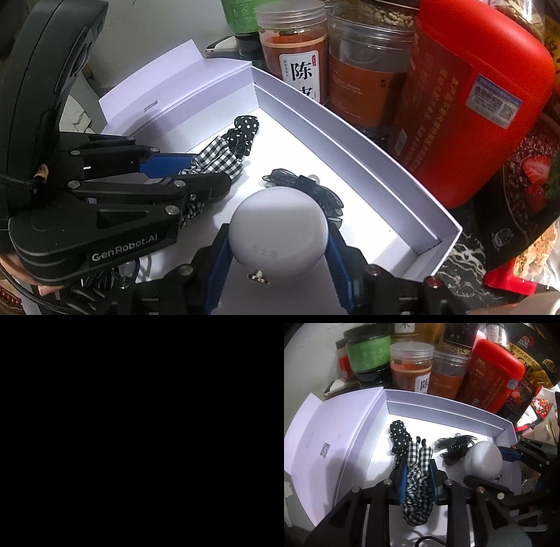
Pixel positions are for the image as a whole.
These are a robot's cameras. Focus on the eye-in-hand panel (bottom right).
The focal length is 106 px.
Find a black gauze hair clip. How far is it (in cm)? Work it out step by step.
Pixel: (454, 446)
Edges: (456, 436), (459, 459)
Size in pixels = sqrt((459 - 456)^2 + (459 - 436)^2) = 23 px
Physical size ≈ 3.3 cm
Distance from the camera = focal length * physical size / size in pixels = 106 * 3.3 / 23 = 15.2 cm
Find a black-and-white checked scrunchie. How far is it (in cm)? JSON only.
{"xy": [417, 488], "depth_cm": 9.6}
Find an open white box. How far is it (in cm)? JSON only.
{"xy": [439, 409], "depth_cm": 15.5}
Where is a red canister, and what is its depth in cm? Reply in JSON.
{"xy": [490, 374], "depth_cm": 11.2}
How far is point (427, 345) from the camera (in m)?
0.110
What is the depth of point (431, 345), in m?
0.111
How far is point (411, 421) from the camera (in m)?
0.180
